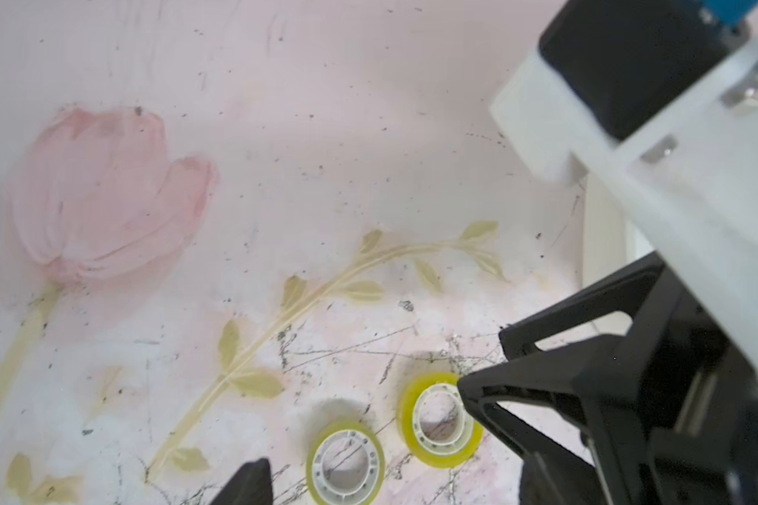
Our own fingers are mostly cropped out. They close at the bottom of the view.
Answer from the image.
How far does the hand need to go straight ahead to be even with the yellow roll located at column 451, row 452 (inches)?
3.9
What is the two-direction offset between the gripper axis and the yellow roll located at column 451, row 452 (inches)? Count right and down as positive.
(+1.2, +4.5)
